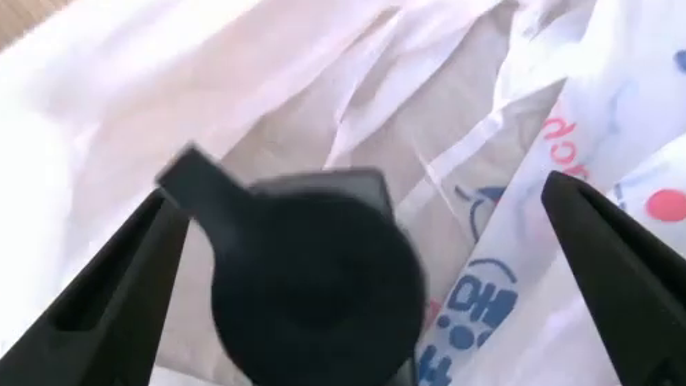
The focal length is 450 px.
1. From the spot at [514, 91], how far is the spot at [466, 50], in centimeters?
My estimate is 3.2 cm.
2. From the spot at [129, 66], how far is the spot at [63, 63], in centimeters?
My estimate is 2.1 cm.
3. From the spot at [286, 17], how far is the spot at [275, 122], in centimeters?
My estimate is 4.4 cm.
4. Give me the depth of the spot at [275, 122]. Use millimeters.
Somewhere near 199 mm.
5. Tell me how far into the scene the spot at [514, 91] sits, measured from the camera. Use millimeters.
Its depth is about 200 mm.
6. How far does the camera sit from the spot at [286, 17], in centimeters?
Roughly 18.9 cm.
